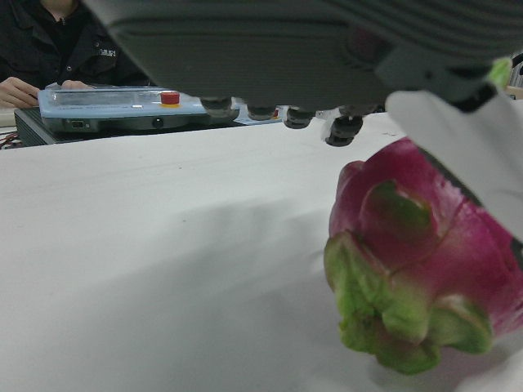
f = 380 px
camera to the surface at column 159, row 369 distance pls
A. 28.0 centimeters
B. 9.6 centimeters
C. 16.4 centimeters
C.
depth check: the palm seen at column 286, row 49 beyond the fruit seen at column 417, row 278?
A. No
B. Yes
A.
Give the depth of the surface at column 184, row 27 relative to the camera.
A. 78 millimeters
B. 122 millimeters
A.
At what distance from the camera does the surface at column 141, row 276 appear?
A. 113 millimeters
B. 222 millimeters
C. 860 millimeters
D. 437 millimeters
B.
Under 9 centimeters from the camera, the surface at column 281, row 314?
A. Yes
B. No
B.
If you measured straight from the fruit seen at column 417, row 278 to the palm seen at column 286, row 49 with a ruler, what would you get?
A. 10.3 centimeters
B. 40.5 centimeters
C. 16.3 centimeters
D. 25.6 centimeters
A.
